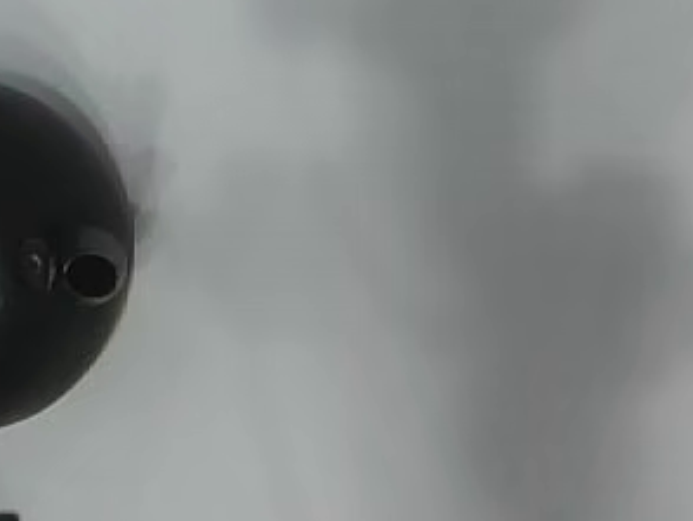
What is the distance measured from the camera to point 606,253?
1.085 feet

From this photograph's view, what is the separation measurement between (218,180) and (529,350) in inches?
4.67

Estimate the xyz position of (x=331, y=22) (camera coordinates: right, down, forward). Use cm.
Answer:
(-0.5, -7.4, 36.8)

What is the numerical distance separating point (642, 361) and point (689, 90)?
75mm

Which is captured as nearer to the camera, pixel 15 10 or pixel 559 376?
pixel 559 376

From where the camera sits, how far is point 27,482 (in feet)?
1.408

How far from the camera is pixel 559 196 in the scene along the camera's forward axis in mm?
337

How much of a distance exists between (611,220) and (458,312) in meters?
0.053

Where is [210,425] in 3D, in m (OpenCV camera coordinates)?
(-0.045, 0.055, 0.392)

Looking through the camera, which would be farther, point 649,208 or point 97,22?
point 97,22

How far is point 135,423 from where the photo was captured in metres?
0.407

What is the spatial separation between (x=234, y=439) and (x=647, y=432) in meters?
0.135

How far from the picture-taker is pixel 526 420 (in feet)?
1.121

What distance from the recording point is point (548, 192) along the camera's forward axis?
1.108 ft

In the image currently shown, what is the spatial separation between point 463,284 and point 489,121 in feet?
0.159

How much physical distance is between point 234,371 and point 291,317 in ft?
0.094

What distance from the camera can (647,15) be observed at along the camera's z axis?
12.76 inches

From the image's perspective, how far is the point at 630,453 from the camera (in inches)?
12.89

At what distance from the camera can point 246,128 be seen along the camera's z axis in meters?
0.383

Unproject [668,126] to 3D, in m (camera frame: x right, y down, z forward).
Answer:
(0.087, -0.037, 0.322)

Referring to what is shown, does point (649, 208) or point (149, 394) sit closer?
point (649, 208)
